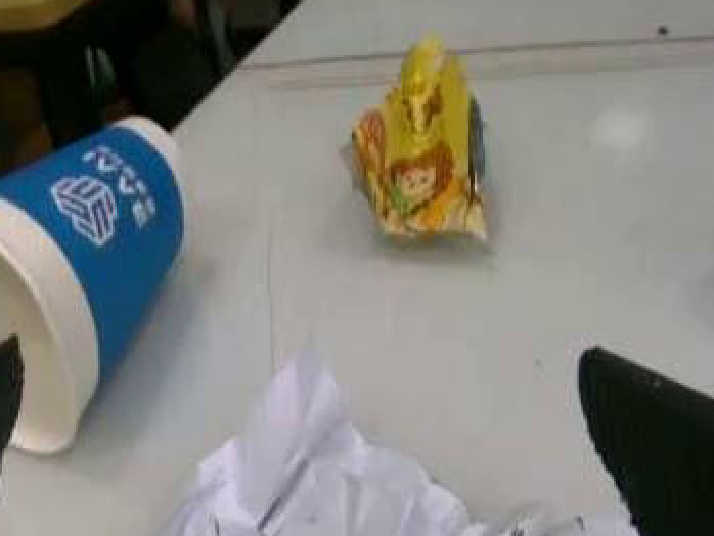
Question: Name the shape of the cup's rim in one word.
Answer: Circular

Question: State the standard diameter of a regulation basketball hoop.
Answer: 18 inches (about 46 cm)

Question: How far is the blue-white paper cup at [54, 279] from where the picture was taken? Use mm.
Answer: 221

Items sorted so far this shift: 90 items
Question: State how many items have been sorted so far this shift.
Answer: 90 items

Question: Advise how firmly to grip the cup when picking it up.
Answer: Gently, to avoid crushing it

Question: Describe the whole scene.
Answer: A pale tabletop holds a blue and white cup lying on its side, a yellow printed wrapper and a crumpled white paper-like item. Dark gripper fingers show at the left and right edges. The area beyond the table at the upper left is dark.

